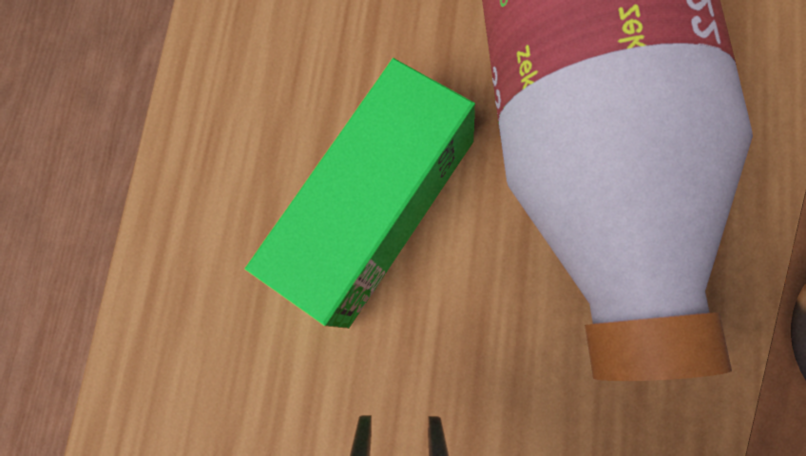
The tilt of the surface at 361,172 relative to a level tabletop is 0 deg.
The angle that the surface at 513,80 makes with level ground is 62 deg.
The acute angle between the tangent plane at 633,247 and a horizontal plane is 31 deg.
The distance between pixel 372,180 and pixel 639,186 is 6.6 centimeters.
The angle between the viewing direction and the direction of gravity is 14 deg.
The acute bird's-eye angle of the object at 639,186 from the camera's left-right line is 85 deg.
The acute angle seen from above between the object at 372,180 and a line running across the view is 56 deg.
